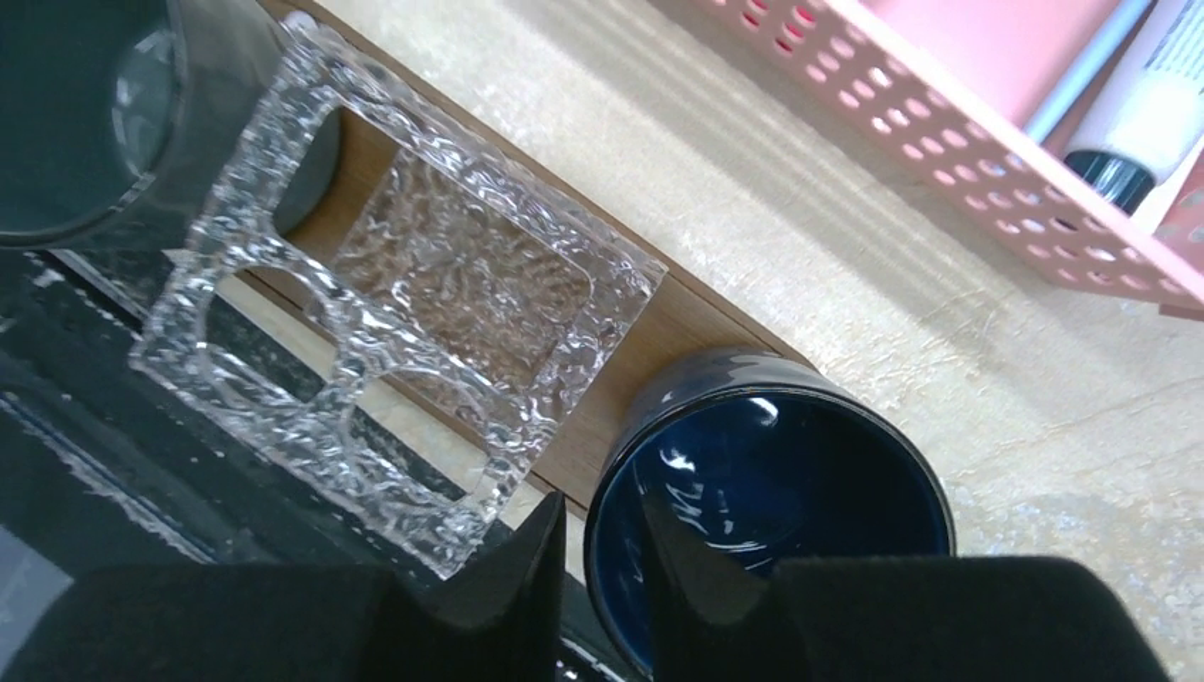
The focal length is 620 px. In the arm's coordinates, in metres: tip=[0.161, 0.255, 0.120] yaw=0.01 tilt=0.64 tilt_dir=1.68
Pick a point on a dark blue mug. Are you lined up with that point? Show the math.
Dark blue mug: pixel (775, 462)
Where the gripper would land, going straight down: (603, 500)
Gap right in the picture ≈ 0.054 m
Gap up in the picture ≈ -0.008 m (as if seen from straight overhead; perspective puts the point's pixel above the landing spot)
Picture right, in the arm's axes = (cos(yaw), sin(yaw)) = (cos(0.01), sin(0.01)) = (1.000, 0.010)
Picture up, in the arm's axes = (-sin(yaw), cos(yaw)) = (-0.010, 1.000)
Move = gap right * picture right + gap up * picture up = 0.054 * (1.000, 0.010) + (-0.008) * (-0.010, 1.000) = (0.054, -0.007) m
Target = tip + move = (0.161, 0.255) + (0.054, -0.007) = (0.215, 0.248) m
Length of the move = sqrt(0.054^2 + (-0.007)^2) = 0.054 m
Lined up (within 0.02 m)? 0.054 >= 0.02, so no
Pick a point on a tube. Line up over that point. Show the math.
Tube: pixel (1139, 131)
Where the gripper would land, going straight down: (603, 500)
Gap right in the picture ≈ 0.171 m
Gap up in the picture ≈ 0.101 m
Picture right, in the arm's axes = (cos(yaw), sin(yaw)) = (cos(0.01), sin(0.01)) = (1.000, 0.010)
Picture up, in the arm's axes = (-sin(yaw), cos(yaw)) = (-0.010, 1.000)
Move = gap right * picture right + gap up * picture up = 0.171 * (1.000, 0.010) + 0.101 * (-0.010, 1.000) = (0.170, 0.103) m
Target = tip + move = (0.161, 0.255) + (0.170, 0.103) = (0.331, 0.358) m
Length of the move = sqrt(0.170^2 + 0.103^2) = 0.199 m
Lined up already (within 0.02 m)? 0.199 >= 0.02, so no
